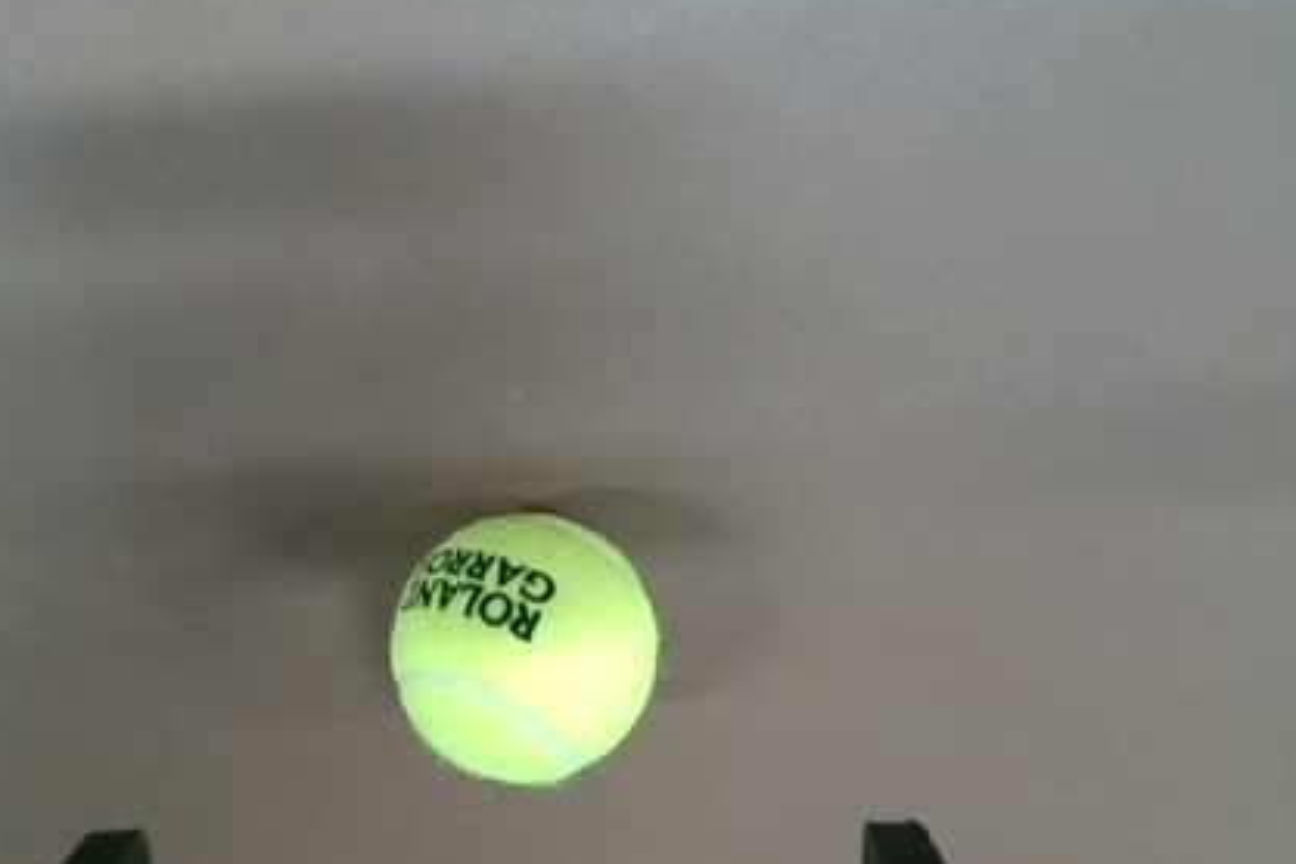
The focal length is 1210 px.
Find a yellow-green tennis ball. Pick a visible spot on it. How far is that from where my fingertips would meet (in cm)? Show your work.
Where the fingertips would meet: pixel (508, 850), depth ≈ 16.4 cm
Yellow-green tennis ball: pixel (523, 648), depth ≈ 28.1 cm
Forward = object depth − fingertip depth = 28.1 − 16.4 = 11.7 cm
Right of the fingertips ≈ -0.4 cm
Down from the fingertips ≈ -0.5 cm
Total distance = √(forward² + right² + down²) = √(11.7² + (-0.4)² + (-0.5)²) = 11.7 cm
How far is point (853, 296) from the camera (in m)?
0.316
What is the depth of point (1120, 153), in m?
0.304
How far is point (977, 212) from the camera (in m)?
0.308
